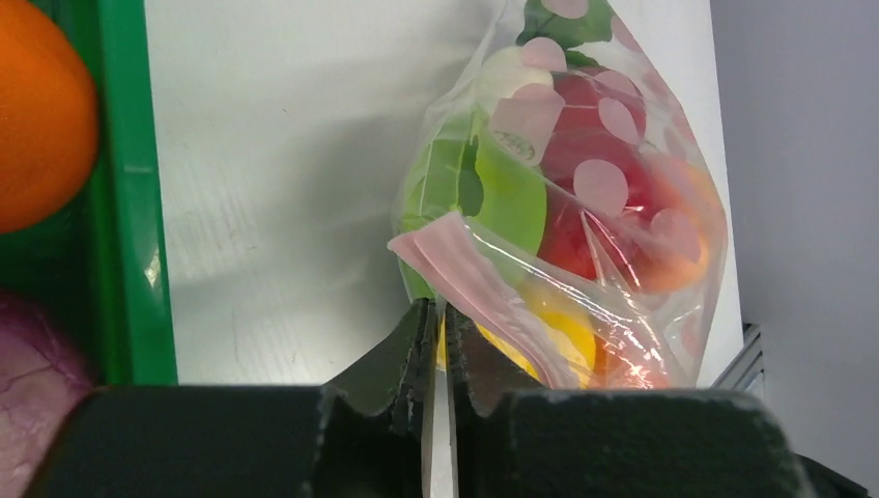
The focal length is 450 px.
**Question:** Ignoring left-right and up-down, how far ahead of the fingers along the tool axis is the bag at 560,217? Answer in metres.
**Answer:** Around 0.042 m to go.

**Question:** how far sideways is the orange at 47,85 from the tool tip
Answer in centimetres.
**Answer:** Close to 10.3 cm to the left.

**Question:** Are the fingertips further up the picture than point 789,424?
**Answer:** Yes.

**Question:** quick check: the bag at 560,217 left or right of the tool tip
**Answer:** It's right for the bag at 560,217.

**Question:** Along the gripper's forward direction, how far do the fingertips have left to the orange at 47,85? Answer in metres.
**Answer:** The orange at 47,85 is 0.026 m ahead.

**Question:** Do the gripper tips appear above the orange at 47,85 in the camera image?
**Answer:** No.

